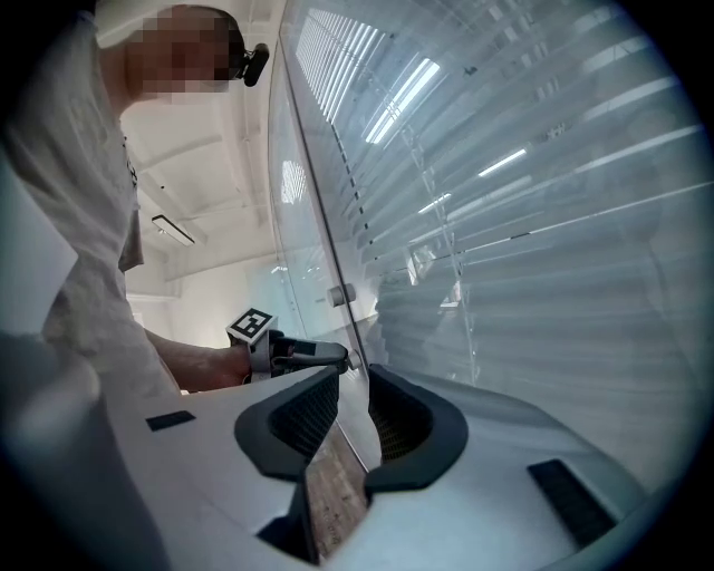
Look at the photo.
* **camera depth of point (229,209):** 285 cm
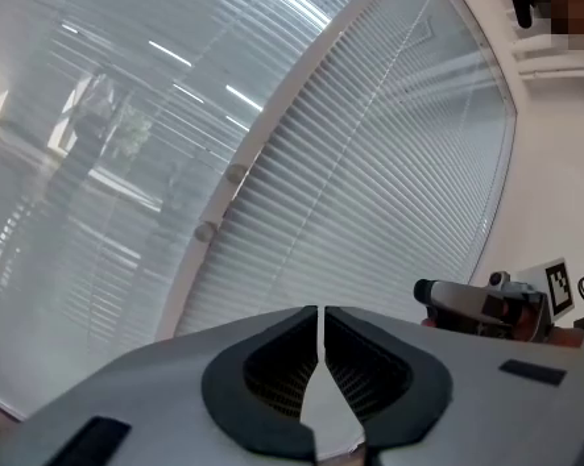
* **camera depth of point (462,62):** 43 cm
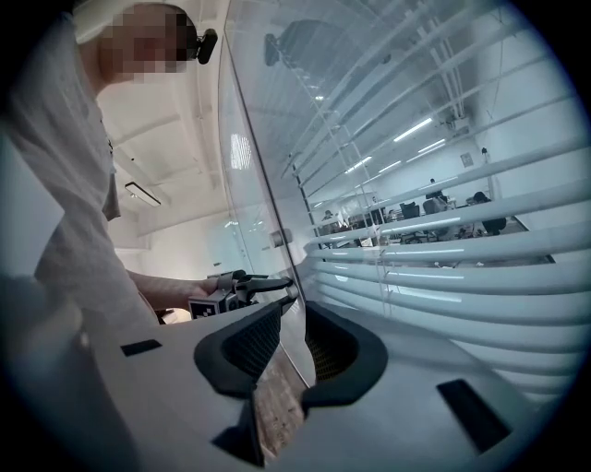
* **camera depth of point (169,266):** 331 cm
